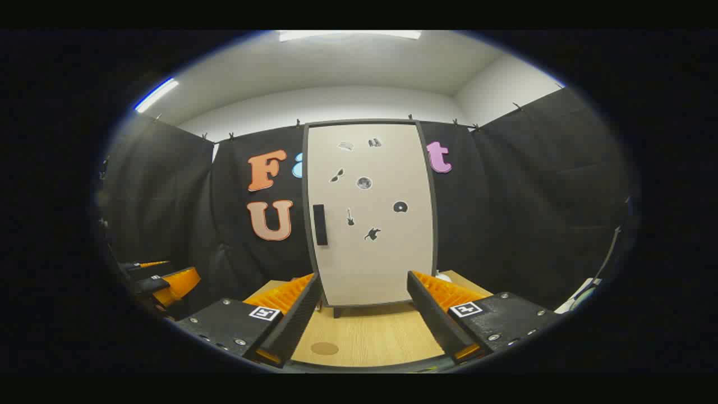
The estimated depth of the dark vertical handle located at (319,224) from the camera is 49.9 cm.
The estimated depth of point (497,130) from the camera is 93.4 cm.
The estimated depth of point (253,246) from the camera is 104.1 cm.
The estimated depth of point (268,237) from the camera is 104.5 cm.
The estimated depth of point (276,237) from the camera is 105.0 cm.
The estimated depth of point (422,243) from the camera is 53.9 cm.
